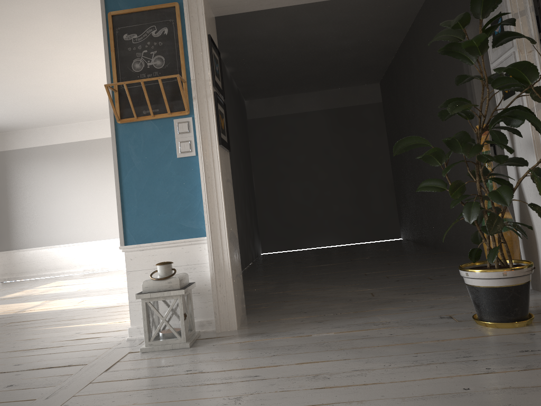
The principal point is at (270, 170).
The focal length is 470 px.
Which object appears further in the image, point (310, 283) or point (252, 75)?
point (252, 75)

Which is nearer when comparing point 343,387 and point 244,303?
point 343,387

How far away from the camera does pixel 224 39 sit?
6.01 meters

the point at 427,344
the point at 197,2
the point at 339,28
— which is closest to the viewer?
the point at 427,344

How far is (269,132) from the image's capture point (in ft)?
30.0

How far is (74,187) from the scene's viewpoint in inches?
368

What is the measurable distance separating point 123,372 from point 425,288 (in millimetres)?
2301

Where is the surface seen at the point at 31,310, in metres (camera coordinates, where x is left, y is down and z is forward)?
(2.46, 1.44, 4.82)

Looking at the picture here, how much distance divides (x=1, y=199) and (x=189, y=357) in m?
8.64

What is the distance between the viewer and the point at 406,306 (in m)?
3.04

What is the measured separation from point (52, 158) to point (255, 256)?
4.76 metres

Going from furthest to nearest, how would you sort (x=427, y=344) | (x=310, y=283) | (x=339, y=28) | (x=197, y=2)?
(x=339, y=28)
(x=310, y=283)
(x=197, y=2)
(x=427, y=344)

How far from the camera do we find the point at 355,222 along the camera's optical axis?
8.85 m

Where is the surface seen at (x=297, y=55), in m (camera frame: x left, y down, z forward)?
(-0.40, -1.71, 6.95)

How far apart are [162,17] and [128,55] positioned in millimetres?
341

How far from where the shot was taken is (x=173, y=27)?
3.15m

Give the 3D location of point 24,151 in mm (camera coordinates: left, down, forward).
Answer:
(5011, -387, 9503)

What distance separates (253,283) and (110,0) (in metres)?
3.05

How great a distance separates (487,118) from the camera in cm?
441

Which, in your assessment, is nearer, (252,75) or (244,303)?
(244,303)

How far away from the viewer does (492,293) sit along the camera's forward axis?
2325mm

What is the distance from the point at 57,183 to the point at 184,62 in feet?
24.1

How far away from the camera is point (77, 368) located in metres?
2.46
